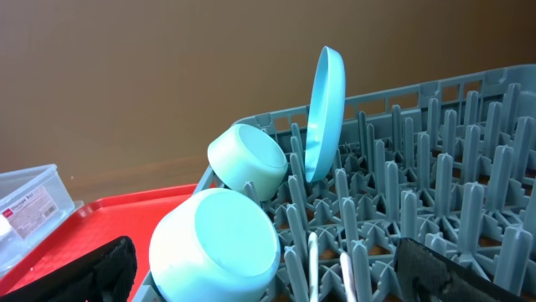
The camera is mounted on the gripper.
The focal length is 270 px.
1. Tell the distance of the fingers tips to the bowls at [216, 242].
about 12.6 cm
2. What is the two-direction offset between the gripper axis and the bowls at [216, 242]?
left 3.8 cm, down 8.1 cm
